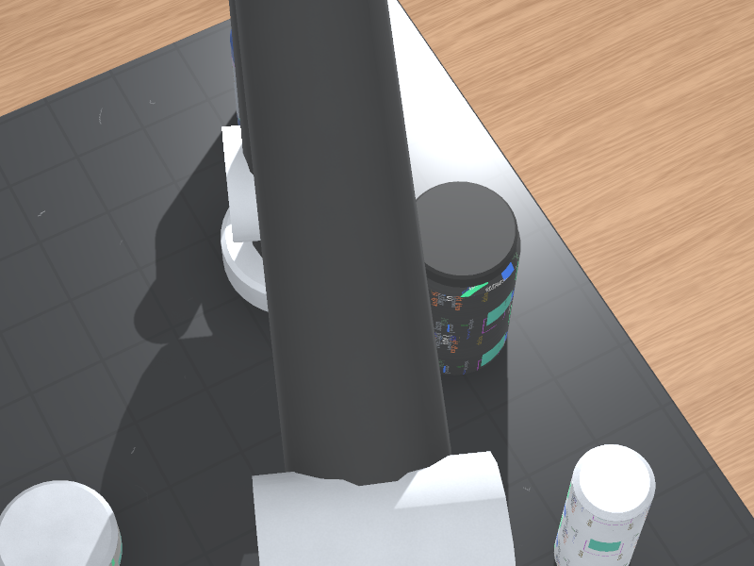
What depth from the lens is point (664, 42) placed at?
262.7cm

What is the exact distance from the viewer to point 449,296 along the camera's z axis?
127.0 centimetres

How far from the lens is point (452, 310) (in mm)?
1287

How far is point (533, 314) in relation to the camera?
4.610 ft

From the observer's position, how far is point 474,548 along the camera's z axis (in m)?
0.660

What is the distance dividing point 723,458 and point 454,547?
171.3 centimetres

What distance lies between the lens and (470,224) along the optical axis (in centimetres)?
127.3

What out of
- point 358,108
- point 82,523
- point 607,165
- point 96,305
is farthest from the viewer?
point 607,165

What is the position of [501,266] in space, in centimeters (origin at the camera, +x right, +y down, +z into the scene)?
(8.4, -1.1, 126.1)

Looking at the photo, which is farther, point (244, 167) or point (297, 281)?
point (244, 167)

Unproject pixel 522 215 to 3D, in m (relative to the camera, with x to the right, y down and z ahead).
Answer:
(0.112, -0.052, 1.447)

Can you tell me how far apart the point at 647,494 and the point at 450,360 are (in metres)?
0.215

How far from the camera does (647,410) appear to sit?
136.8cm

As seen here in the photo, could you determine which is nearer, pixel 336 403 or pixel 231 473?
pixel 336 403

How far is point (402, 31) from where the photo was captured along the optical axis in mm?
1531

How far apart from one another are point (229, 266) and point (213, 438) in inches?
5.07

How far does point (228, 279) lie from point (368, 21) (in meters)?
0.675

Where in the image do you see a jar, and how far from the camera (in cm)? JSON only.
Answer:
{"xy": [468, 272], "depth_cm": 125.5}
